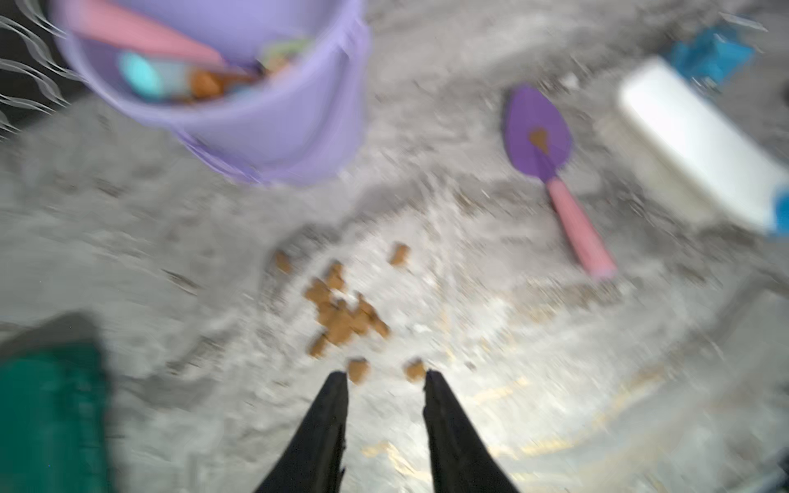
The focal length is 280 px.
the pink handle at [598, 264] horizontal side vs hand	right
remaining fingertip advance to the pink handle at [598, 264]	16.3 cm
the smooth pink-handled trowel at [538, 139] from fingertips, gripper axes	right 17.8 cm, up 3.4 cm and forward 27.6 cm
